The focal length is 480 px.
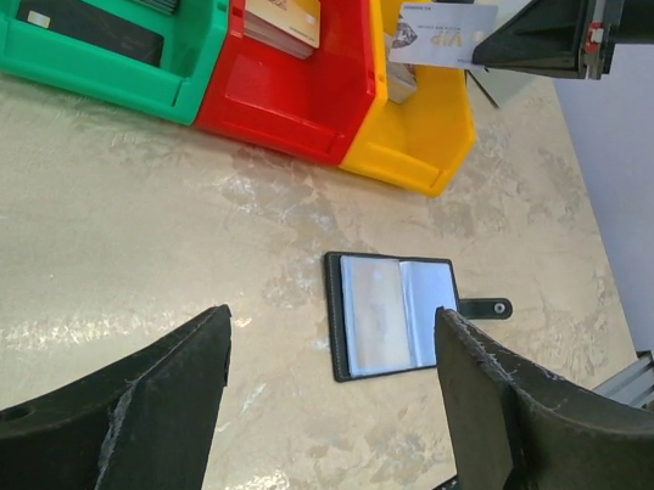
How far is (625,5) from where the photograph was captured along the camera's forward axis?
30.6 centimetres

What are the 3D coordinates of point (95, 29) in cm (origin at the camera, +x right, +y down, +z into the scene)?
(-15.3, -14.3, 32.1)

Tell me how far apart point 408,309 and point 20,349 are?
286 millimetres

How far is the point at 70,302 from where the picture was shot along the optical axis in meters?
0.279

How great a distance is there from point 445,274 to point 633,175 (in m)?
0.435

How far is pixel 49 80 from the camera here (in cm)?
28.0

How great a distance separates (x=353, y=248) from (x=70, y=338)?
0.223 meters

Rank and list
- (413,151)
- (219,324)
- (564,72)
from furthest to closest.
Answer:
(413,151) > (564,72) > (219,324)

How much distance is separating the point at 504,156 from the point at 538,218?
0.314 feet

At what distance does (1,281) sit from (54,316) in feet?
0.104

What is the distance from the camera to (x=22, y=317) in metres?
0.265

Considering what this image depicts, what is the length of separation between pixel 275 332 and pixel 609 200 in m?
0.622

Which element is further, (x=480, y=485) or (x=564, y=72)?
(x=564, y=72)

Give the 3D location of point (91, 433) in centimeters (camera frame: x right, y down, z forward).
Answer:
(-3.4, 2.8, 7.1)

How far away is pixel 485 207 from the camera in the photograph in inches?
21.55

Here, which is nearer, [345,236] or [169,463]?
[169,463]

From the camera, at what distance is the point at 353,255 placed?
1.313 feet

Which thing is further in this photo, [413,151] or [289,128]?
[413,151]

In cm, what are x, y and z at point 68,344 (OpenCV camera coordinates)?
(-14.4, 5.6, 27.4)

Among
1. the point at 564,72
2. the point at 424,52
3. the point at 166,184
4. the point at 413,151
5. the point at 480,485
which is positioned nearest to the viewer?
the point at 480,485

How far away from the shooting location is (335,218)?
0.409m

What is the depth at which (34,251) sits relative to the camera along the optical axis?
276 mm

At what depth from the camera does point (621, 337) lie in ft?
2.206
